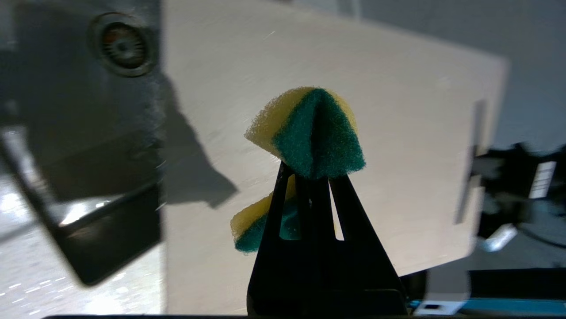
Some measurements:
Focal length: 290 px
lens-to-spot at pixel 90,172 distance (centimetres): 51
lens-to-spot at pixel 143,195 distance (centimetres): 56
direct distance the spot at pixel 124,277–the spot at pixel 399,21 (centimetres): 68
lens-to-spot at pixel 112,88 distance (centimetres): 53
